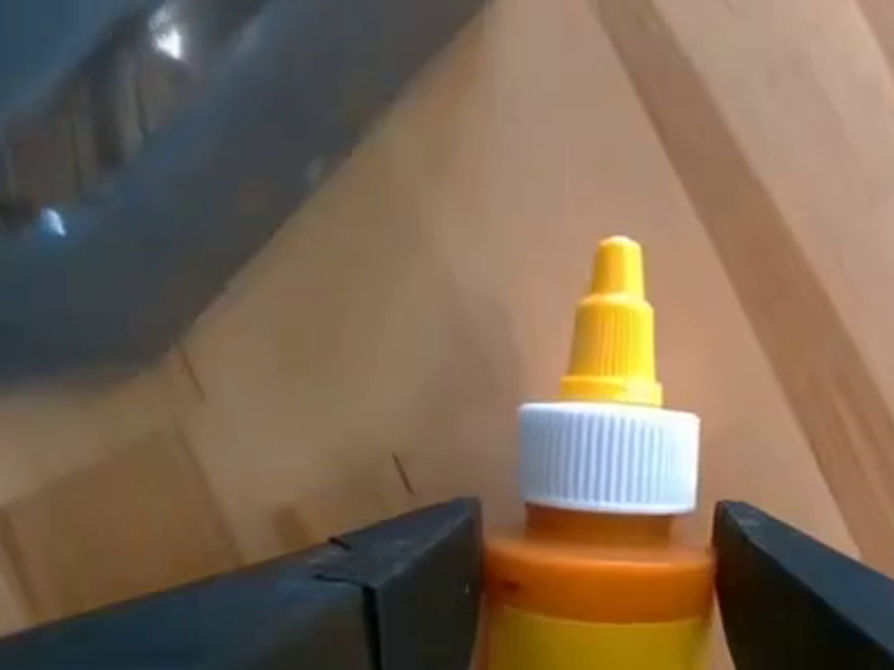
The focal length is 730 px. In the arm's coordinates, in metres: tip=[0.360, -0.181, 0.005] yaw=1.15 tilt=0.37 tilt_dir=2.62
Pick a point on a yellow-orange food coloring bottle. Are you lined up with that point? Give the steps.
Yellow-orange food coloring bottle: pixel (597, 559)
Where the gripper would land: (607, 525)
Error right in the image ≈ -0.004 m
Error up in the image ≈ -0.002 m
Image right, in the arm's axes = (cos(yaw), sin(yaw)) = (cos(1.15), sin(1.15)) = (0.408, 0.913)
Image up, in the arm's axes = (-sin(yaw), cos(yaw)) = (-0.913, 0.408)
Move = error right × image right + error up × image up = -0.004 × (0.408, 0.913) + (-0.002) × (-0.913, 0.408) = (0.000, -0.004) m
New position = tip + move = (0.360, -0.181) + (0.000, -0.004) = (0.360, -0.185) m
Length of the move = √(0.000² + (-0.004)²) = 0.004 m
Lined up (within 0.02 m)? 0.004 < 0.02, so yes
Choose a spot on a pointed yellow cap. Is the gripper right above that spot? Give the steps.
Pointed yellow cap: pixel (612, 314)
Where the gripper would land: (607, 525)
Error right in the image ≈ -0.001 m
Error up in the image ≈ 0.030 m
Image right, in the arm's axes = (cos(yaw), sin(yaw)) = (cos(1.15), sin(1.15)) = (0.408, 0.913)
Image up, in the arm's axes = (-sin(yaw), cos(yaw)) = (-0.913, 0.408)
Move = error right × image right + error up × image up = -0.001 × (0.408, 0.913) + 0.030 × (-0.913, 0.408) = (-0.028, 0.011) m
New position = tip + move = (0.360, -0.181) + (-0.028, 0.011) = (0.332, -0.170) m
Length of the move = √((-0.028)² + 0.011²) = 0.030 m
Lined up (within 0.02 m)? 0.030 ≥ 0.02, so no
